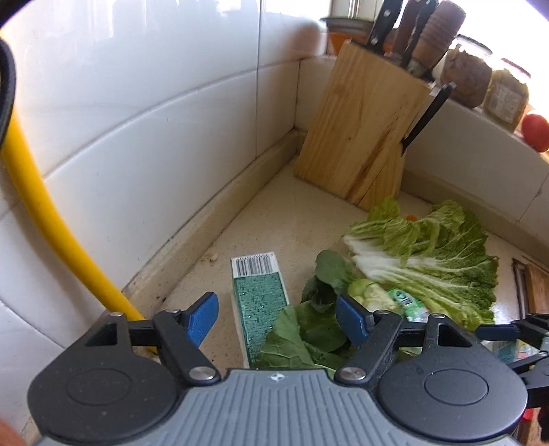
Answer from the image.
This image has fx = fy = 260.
Operator: From this vantage point, how far off is point (176, 95)? Tell me briefly.
Robot: Looks like 0.175m.
Operator: Which is farther away in this picture, point (328, 212) or point (345, 240)? Tell me briefly.
Robot: Point (328, 212) is further away.
Operator: Which is farther away in this picture, point (328, 230) or point (116, 161)? Tell me briefly.
Robot: Point (328, 230) is further away.
Operator: I'd like the distance from the camera to point (249, 341). Tell me briefly.
Robot: About 0.169m.
Operator: Along the viewing direction, how far away is point (97, 304)? Tell me briefly.
Robot: Close to 0.176m.
Operator: What's the distance between point (328, 212) and point (97, 304)? Tell me briefly.
Robot: About 0.292m, straight-line.
Operator: How far is point (249, 341) to point (116, 161)? Tell me briefly.
Robot: approx 0.161m
